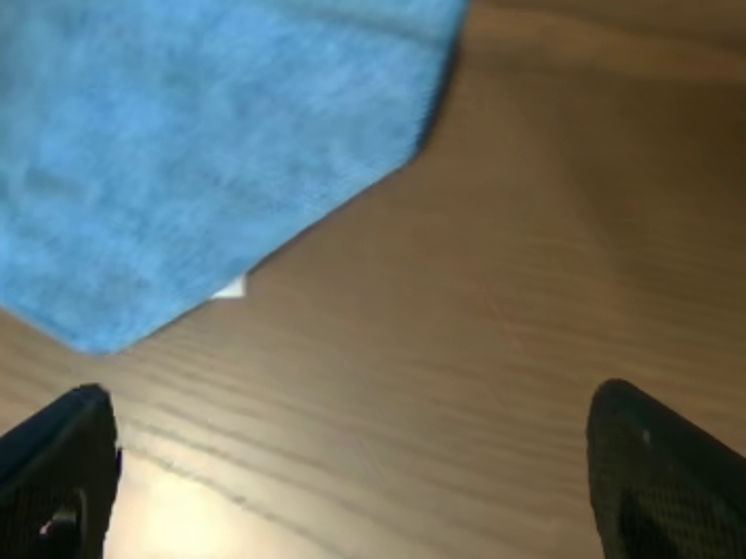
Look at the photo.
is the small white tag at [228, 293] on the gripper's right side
No.

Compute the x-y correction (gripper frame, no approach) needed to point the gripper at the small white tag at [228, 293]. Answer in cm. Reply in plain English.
In the tool frame, pointing the fingers straight at the small white tag at [228, 293] calls for a shift of 4.3 centimetres to the left and 6.9 centimetres down.

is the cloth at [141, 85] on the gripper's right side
No.

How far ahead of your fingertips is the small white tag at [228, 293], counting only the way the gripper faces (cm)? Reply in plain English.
The approach depth from the fingertips to the small white tag at [228, 293] is about 14.1 centimetres.

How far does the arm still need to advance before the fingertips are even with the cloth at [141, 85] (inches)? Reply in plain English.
The approach depth from the fingertips to the cloth at [141, 85] is about 7.4 inches.

